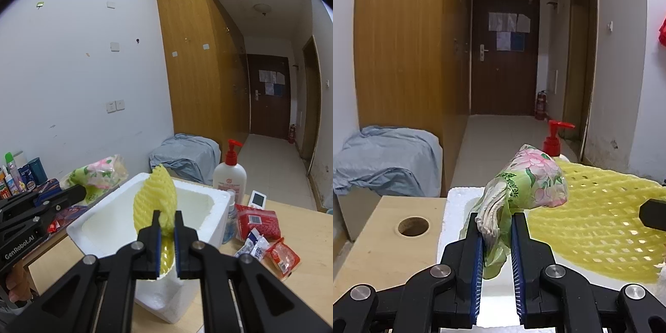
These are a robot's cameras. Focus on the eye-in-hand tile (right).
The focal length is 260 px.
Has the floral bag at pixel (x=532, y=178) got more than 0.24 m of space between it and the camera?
no
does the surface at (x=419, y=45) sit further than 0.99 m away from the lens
yes
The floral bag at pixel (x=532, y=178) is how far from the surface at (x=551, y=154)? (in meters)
0.28
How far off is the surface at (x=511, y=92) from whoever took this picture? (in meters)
4.03
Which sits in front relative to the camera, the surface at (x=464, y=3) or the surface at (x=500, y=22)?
surface at (x=464, y=3)
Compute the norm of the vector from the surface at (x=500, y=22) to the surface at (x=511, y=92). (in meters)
1.14
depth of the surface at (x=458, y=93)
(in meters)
2.49
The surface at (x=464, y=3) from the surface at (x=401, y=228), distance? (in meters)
2.82
